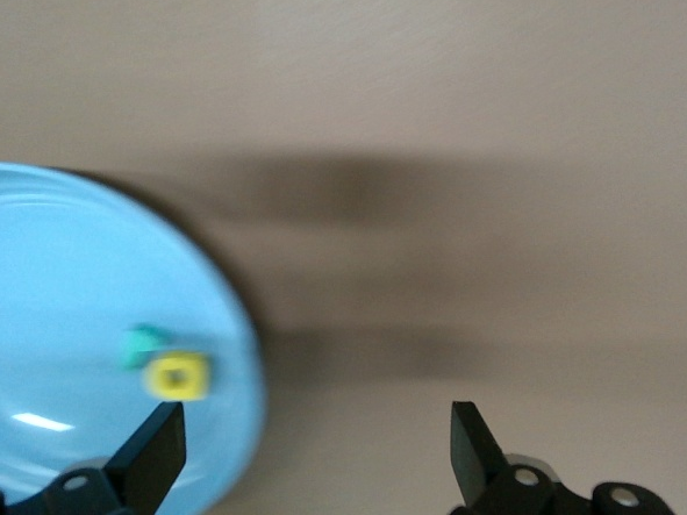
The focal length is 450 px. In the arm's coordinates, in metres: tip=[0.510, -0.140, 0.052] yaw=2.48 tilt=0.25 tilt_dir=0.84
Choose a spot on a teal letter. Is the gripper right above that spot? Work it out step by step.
Teal letter: pixel (144, 342)
Spot straight below the gripper: (328, 328)
Gap right in the picture ≈ -0.089 m
Gap up in the picture ≈ -0.003 m
Picture right, in the arm's axes = (cos(yaw), sin(yaw)) = (cos(2.48), sin(2.48)) = (-0.789, 0.614)
Picture up, in the arm's axes = (-sin(yaw), cos(yaw)) = (-0.614, -0.789)
Move = gap right * picture right + gap up * picture up = -0.089 * (-0.789, 0.614) + (-0.003) * (-0.614, -0.789) = (0.072, -0.052) m
New position = tip + move = (0.510, -0.140) + (0.072, -0.052) = (0.582, -0.192) m
Distance to move = sqrt(0.072^2 + (-0.052)^2) = 0.089 m
Lined up (within 0.02 m)? 0.089 >= 0.02, so no
